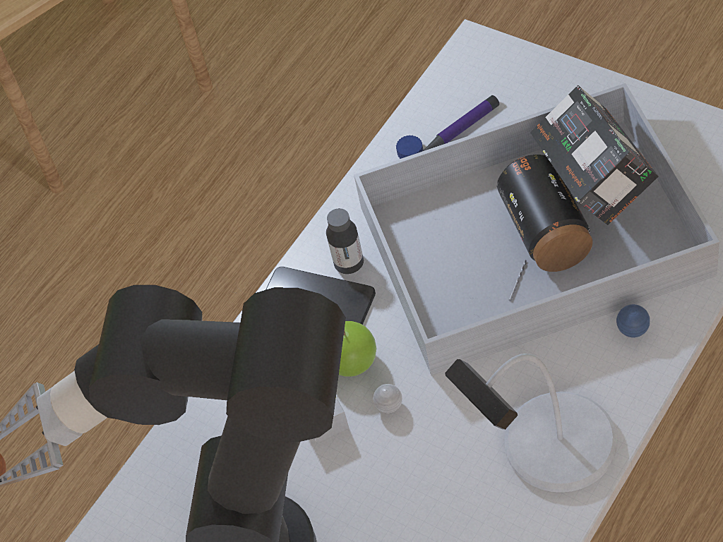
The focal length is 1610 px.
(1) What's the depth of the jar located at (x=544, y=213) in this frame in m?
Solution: 2.11 m
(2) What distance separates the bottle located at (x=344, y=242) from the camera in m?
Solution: 2.15 m
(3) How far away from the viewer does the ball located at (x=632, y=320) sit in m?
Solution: 2.05 m
